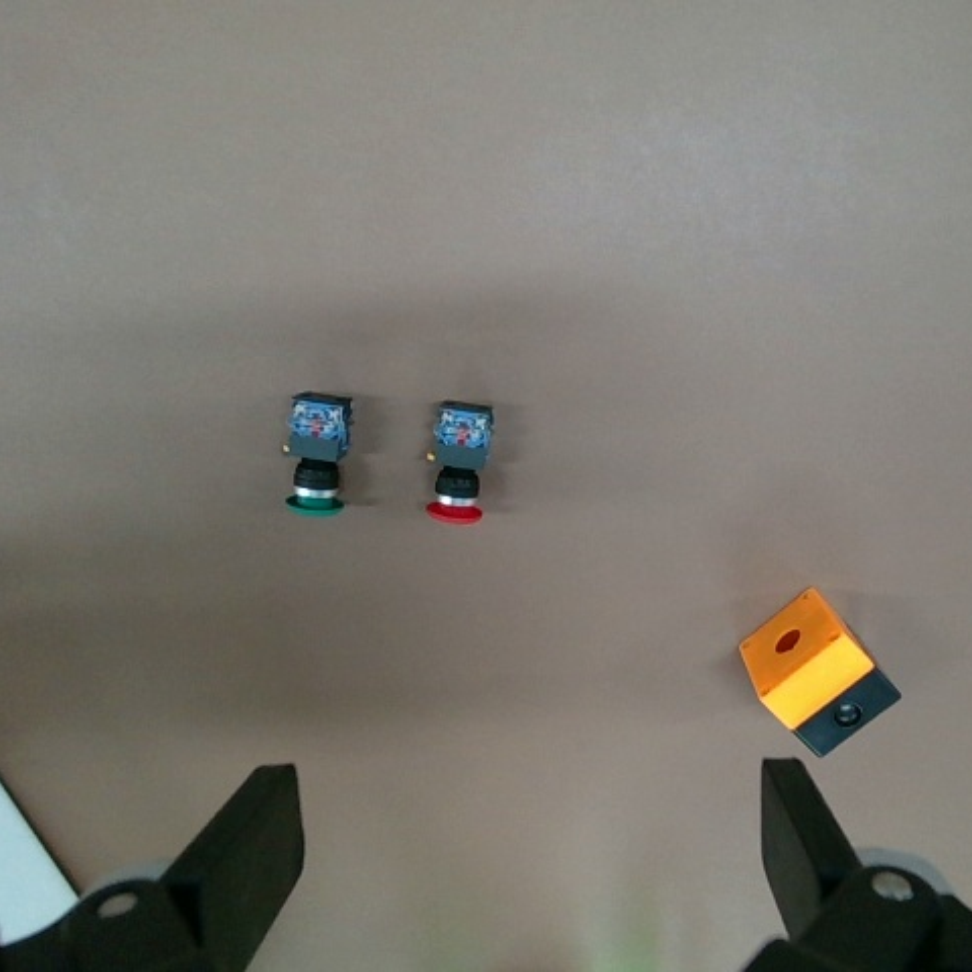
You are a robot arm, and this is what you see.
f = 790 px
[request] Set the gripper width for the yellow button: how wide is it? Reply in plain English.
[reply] The yellow button: about 2.9 in.
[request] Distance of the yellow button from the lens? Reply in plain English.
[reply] Its depth is about 20.5 in.
